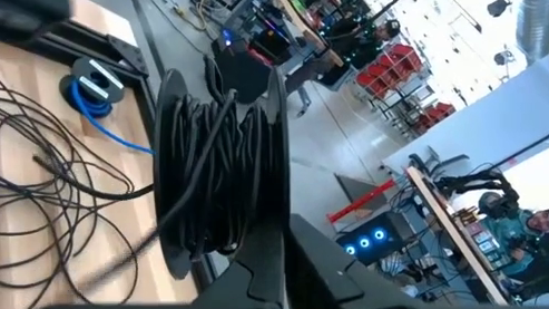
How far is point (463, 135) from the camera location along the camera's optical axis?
4.803 meters

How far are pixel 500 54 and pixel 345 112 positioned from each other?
1.977 meters

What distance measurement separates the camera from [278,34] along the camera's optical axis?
123.27 inches

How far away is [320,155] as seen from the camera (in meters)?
3.817

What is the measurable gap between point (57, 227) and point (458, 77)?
5347mm

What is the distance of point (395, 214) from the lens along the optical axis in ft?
8.818

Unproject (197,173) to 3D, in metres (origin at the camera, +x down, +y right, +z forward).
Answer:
(0.006, -0.024, 0.109)

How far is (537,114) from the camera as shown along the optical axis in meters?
4.438

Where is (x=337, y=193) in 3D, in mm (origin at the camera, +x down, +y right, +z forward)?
(382, 610, 3542)

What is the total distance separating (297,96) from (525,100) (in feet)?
8.956

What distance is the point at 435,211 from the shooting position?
101.71 inches

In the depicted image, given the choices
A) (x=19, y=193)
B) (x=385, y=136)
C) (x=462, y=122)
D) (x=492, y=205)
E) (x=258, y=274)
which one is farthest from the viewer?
(x=385, y=136)

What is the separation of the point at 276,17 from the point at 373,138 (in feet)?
8.361

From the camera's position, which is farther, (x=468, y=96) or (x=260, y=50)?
(x=468, y=96)

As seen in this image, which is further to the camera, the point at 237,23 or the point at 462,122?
the point at 462,122

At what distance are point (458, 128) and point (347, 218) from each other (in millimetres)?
2528

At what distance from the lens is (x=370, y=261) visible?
2677 mm

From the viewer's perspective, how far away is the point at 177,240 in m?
0.110

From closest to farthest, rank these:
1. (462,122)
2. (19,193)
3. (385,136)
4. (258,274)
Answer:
1. (258,274)
2. (19,193)
3. (462,122)
4. (385,136)

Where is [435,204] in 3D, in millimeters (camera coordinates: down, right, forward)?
(355, 1130, 2598)

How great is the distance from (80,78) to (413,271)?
11.620ft

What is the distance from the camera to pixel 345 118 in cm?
529.2

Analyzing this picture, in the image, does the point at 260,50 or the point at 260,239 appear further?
the point at 260,50
